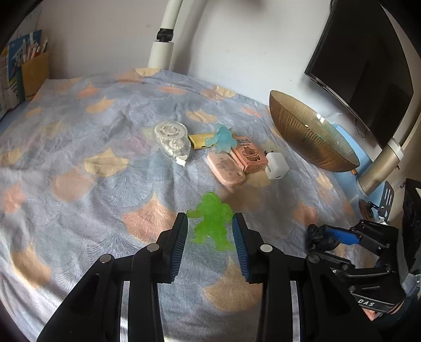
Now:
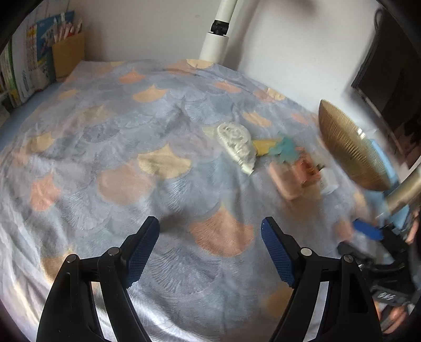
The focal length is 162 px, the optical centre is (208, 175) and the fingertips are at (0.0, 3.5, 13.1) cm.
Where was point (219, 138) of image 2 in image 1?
[157, 137]
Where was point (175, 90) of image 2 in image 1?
[122, 98]
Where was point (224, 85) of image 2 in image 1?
[168, 89]
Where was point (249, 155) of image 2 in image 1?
[183, 148]
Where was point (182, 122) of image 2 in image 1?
[125, 127]
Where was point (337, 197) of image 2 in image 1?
[291, 181]
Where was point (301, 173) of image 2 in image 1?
[241, 160]
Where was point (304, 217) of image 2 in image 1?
[250, 203]
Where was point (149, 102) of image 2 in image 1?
[99, 112]
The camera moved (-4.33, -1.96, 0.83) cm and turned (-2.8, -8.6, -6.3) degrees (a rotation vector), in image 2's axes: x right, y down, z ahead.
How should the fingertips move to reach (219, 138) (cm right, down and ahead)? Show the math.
Same point in image 1: (157, 137)
Lens distortion: too large to triangulate
Depth ≈ 20.0 cm
Right of the camera = (x - centre x) * depth / focal length = (219 - 208) * 20.0 / 162 = 1.4 cm
Down from the camera = (y - centre y) * depth / focal length = (138 - 175) * 20.0 / 162 = -4.6 cm
Offset = (right, down, depth) - fingertips = (1.4, -4.6, 20.0) - (0.0, 3.5, 13.1) = (1.4, -8.1, 6.9) cm
Between the fingers? no
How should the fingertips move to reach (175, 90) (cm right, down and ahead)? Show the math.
Same point in image 1: (122, 98)
Lens distortion: too large to triangulate
Depth ≈ 22.7 cm
Right of the camera ≈ -5.2 cm
Down from the camera ≈ -13.6 cm
Offset = (right, down, depth) - fingertips = (-5.2, -13.6, 22.7) - (0.0, 3.5, 13.1) = (-5.2, -17.1, 9.6) cm
Between the fingers? no
